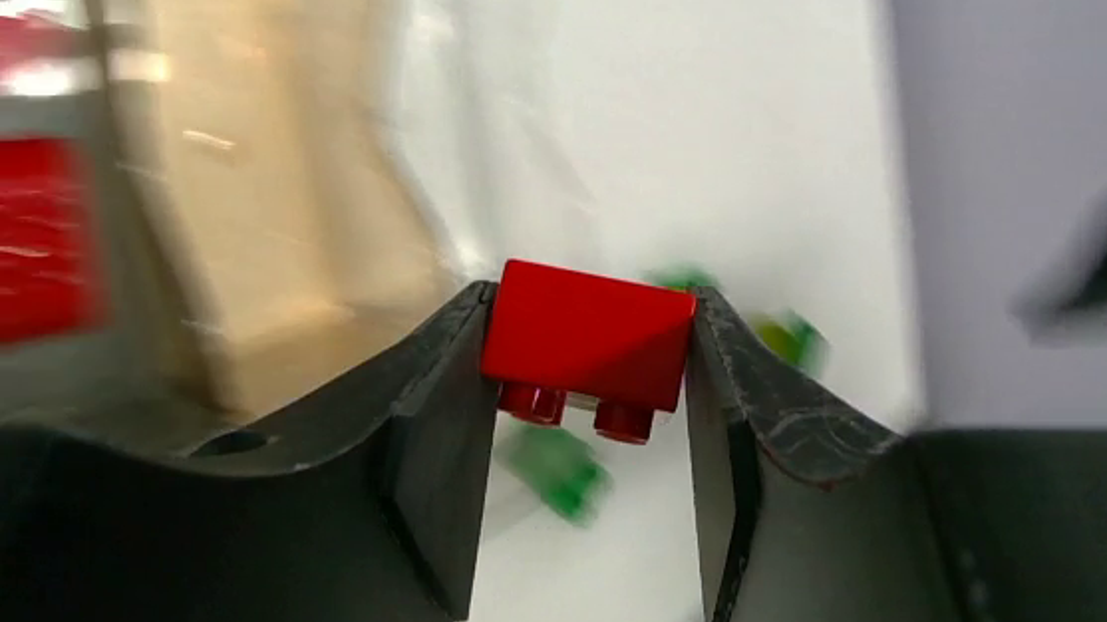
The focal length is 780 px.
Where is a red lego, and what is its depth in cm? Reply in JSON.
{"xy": [599, 336], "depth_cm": 12.6}
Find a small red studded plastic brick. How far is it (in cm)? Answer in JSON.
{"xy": [46, 267], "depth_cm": 22.3}
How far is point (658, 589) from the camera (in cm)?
46.3
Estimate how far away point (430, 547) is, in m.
0.094
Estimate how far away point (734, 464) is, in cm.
8.1
